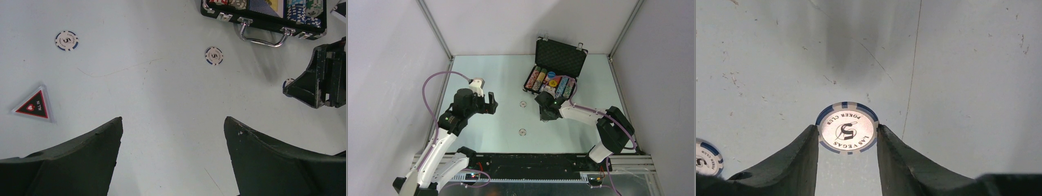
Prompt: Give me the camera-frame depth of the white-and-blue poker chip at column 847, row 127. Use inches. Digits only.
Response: 5.8

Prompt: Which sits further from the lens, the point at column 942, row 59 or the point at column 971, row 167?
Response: point at column 971, row 167

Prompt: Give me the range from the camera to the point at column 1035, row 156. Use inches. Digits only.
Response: 7.9

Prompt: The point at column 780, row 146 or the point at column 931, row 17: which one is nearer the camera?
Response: point at column 931, row 17

